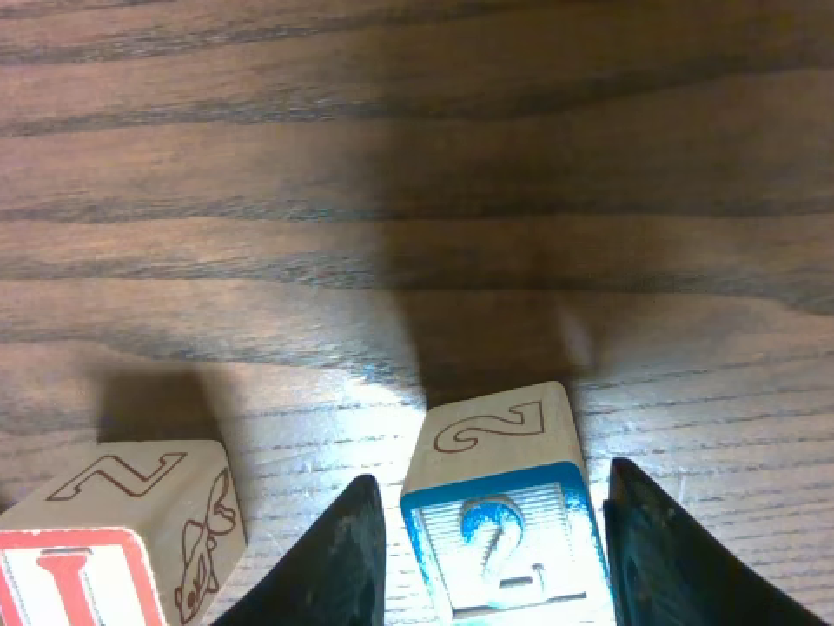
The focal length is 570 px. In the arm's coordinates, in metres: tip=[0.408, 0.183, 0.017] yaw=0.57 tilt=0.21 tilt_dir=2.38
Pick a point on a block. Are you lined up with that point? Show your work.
Block: at (112, 550)
Going straight down, the gripper lands at: (477, 517)
Gap right in the image ~ -0.062 m
Gap up in the image ~ -0.006 m
Image right, in the arm's axes = (cos(yaw), sin(yaw)) = (cos(0.57), sin(0.57)) = (0.842, 0.540)
Image up, in the arm's axes = (-sin(yaw), cos(yaw)) = (-0.540, 0.842)
Move = gap right * image right + gap up * image up = -0.062 * (0.842, 0.540) + (-0.006) * (-0.540, 0.842) = (-0.049, -0.039) m
New position = tip + move = (0.408, 0.183) + (-0.049, -0.039) = (0.359, 0.144) m
Length of the move = sqrt((-0.049)**2 + (-0.039)**2) = 0.063 m
Lined up (within 0.02 m)? 0.063 >= 0.02, so no
